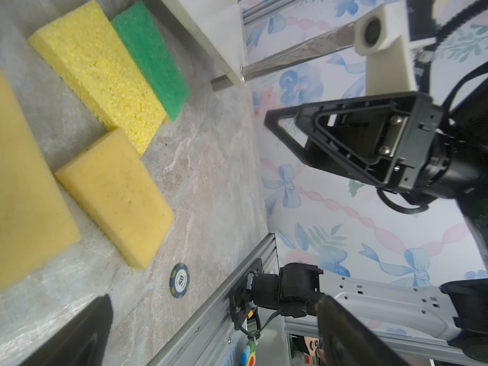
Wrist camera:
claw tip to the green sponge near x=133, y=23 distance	0.274 metres
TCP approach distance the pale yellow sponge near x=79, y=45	0.156 metres
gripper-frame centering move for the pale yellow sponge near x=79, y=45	Left 0.112 metres, up 0.102 metres
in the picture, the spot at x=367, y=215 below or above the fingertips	Above
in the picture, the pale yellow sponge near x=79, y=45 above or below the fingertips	Above
